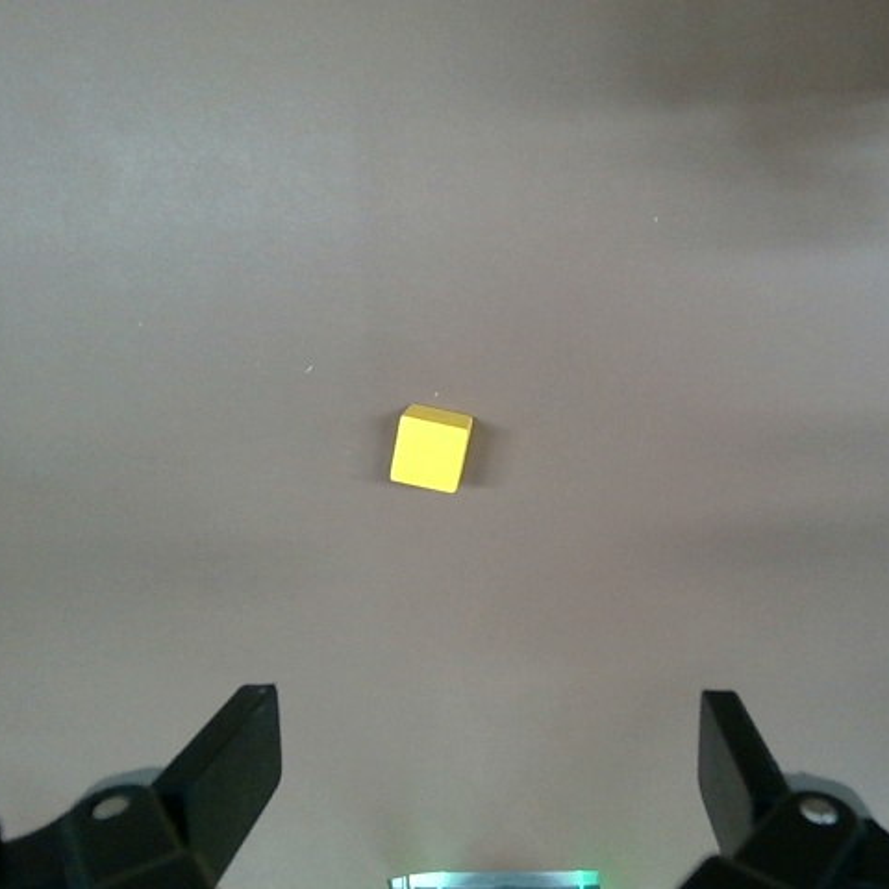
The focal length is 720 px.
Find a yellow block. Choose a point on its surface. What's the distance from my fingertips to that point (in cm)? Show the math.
Where the fingertips would meet: pixel (496, 708), depth: about 16.4 cm
Yellow block: pixel (434, 436), depth: about 51.4 cm
Ahead = object depth - fingertip depth = 51.4 - 16.4 = 35.0 cm
Right of the fingertips: about -6.7 cm
Down from the fingertips: about -6.8 cm
Straight-line distance = sqrt(ahead^2 + right^2 + down^2) = sqrt(35.0^2 + (-6.7)^2 + (-6.8)^2) = 36.3 cm
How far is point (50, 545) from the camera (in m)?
0.58
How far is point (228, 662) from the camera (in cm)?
61.0
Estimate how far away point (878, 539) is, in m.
0.59
